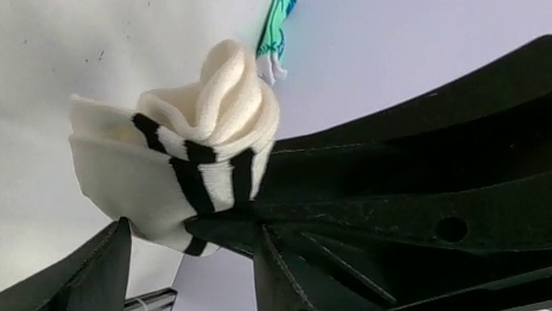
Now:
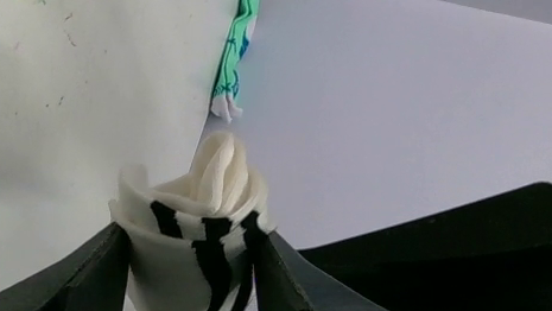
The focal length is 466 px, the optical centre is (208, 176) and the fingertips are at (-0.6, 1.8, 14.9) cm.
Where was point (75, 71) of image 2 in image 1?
[116, 24]
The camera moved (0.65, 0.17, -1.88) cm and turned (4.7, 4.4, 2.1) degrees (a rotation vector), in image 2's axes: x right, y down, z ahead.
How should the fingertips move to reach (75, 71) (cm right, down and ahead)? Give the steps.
In image 1: (116, 24)
Lens distortion: small
With the camera's turn undone = (116, 24) rotated by (-4.7, -4.4, -2.1) degrees = (76, 67)
Shift in y = 67 - 71 = -4 px, too small to triangulate
Depth by eye: about 30.9 cm
Right of the camera = (x - centre x) * depth / focal length = (75 - 208) * 30.9 / 466 = -8.8 cm
Down from the camera = (y - centre y) * depth / focal length = (71 - 176) * 30.9 / 466 = -7.0 cm
From the fingertips = (right, down, depth) - fingertips = (-8.8, -7.0, 30.9) - (-0.6, 1.8, 14.9) = (-8.2, -8.8, 16.0) cm
Would closing now pinch that exact spot? no
